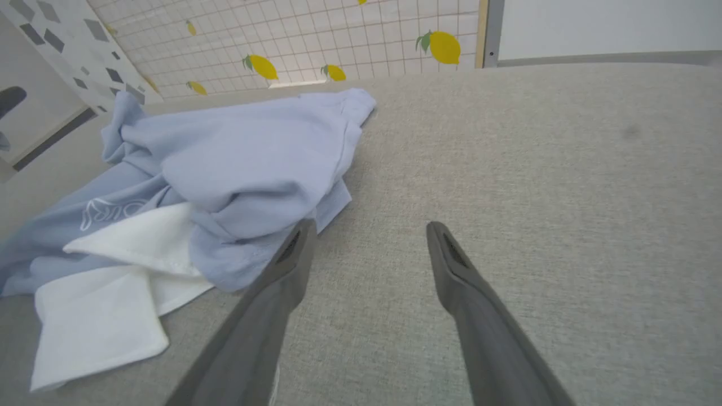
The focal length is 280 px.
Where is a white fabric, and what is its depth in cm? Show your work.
Pixel: (101, 306)
Endpoints: (90, 235), (131, 362)
Span in pixels = sqrt((131 - 90)**2 + (362 - 235)**2) = 133 px
True span ~ 8.3 cm
Depth = focal length * true span / span in pixels = 280 * 8.3 / 133 = 17.5 cm
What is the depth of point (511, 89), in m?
0.283
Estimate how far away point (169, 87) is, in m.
1.116
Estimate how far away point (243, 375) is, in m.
0.056
